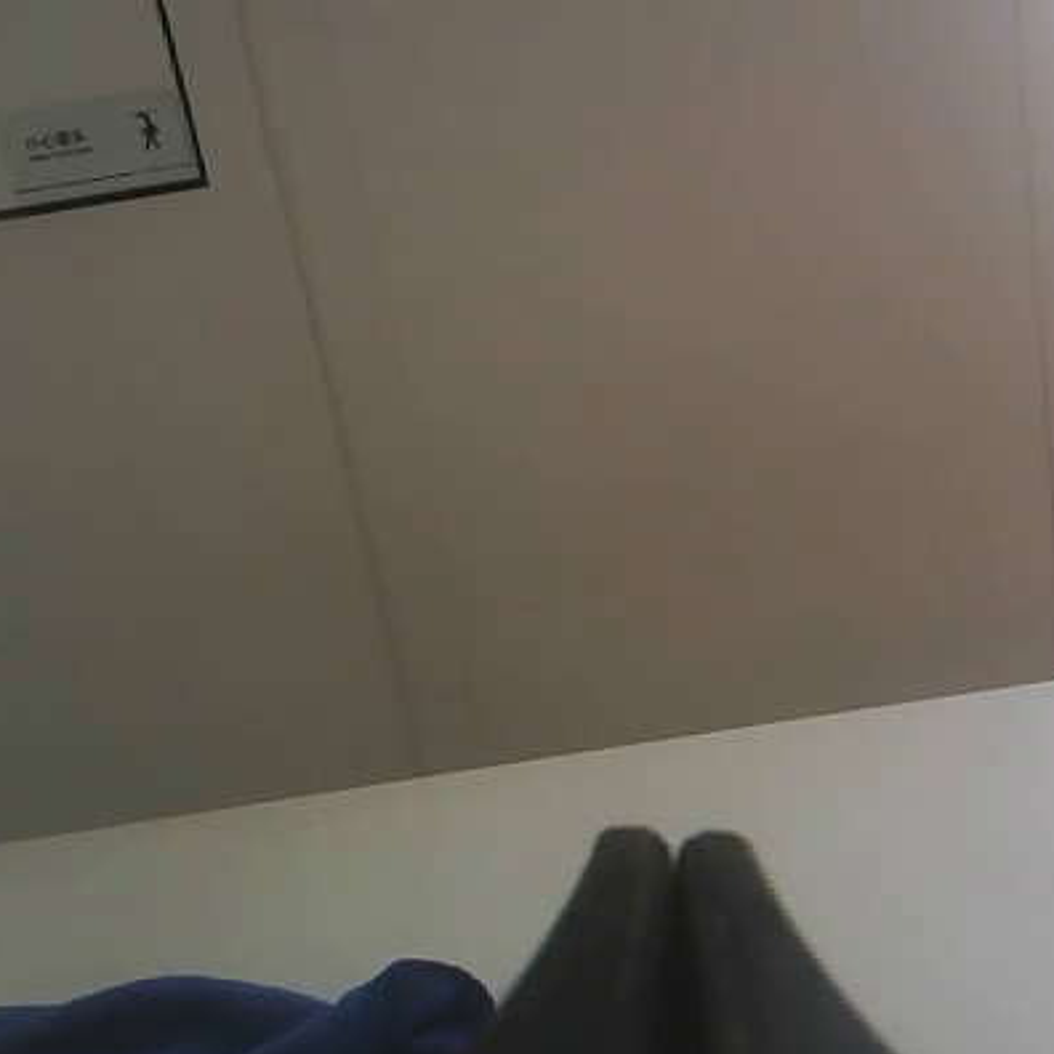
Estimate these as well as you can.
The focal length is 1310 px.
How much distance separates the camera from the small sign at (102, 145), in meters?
0.922 m
